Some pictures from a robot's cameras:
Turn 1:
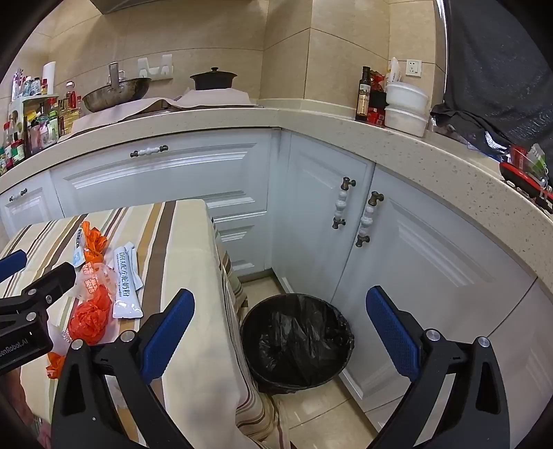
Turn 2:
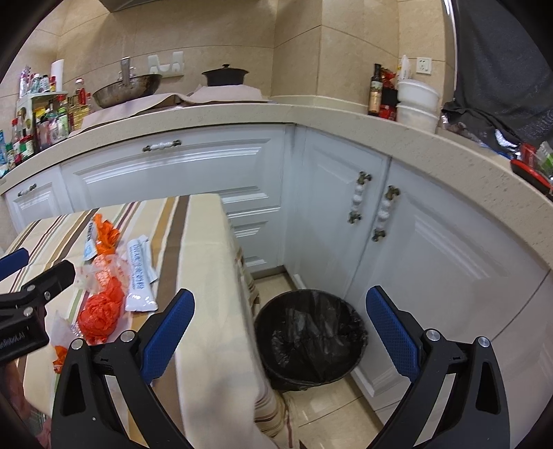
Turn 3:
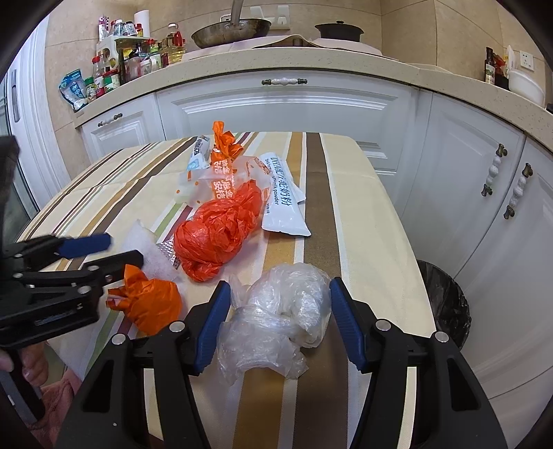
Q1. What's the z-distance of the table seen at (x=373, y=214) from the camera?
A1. Approx. 209 mm

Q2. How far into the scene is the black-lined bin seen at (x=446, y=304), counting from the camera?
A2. Approx. 376 mm

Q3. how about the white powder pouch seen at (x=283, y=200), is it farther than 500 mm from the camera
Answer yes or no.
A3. No

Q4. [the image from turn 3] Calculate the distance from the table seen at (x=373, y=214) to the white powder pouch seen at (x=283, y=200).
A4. Approx. 97 mm

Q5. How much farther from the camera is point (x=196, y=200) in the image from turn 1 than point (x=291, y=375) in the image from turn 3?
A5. 399 mm

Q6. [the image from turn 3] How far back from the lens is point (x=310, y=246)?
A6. Approx. 180 mm

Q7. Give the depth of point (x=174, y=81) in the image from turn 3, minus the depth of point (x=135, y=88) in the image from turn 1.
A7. -87 mm

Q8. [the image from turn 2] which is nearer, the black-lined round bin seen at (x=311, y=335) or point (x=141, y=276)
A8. Point (x=141, y=276)

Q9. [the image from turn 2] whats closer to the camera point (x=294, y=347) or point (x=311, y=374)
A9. Point (x=311, y=374)

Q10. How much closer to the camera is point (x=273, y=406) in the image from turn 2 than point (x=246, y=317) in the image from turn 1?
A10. 264 mm

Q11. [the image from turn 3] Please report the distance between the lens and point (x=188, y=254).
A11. Approx. 142 mm

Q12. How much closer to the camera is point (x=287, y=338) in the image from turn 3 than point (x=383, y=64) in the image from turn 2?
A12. 546 mm

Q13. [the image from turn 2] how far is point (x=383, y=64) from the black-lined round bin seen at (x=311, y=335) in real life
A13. Approx. 1104 mm

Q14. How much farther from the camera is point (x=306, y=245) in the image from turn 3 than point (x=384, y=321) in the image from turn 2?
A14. 95 mm

